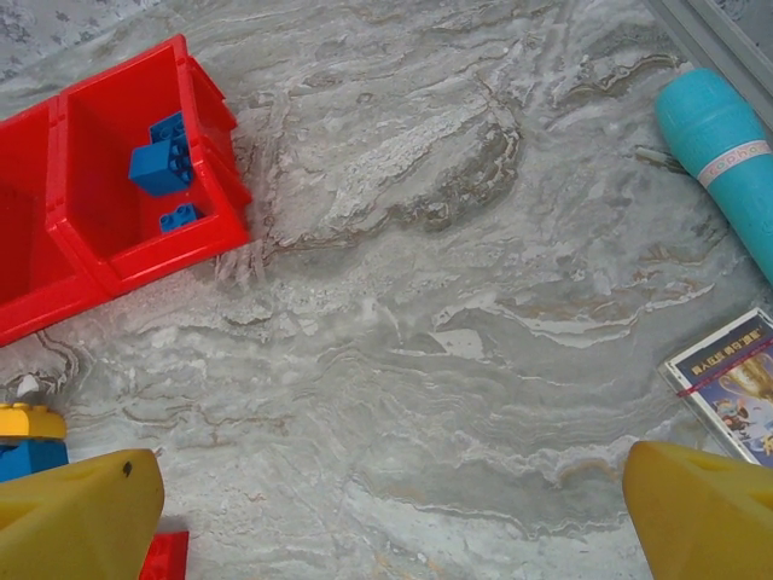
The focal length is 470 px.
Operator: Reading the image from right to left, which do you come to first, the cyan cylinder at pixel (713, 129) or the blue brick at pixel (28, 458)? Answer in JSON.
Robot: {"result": "the cyan cylinder"}
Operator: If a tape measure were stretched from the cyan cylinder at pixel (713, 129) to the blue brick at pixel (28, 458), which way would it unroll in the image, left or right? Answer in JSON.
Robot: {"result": "left"}
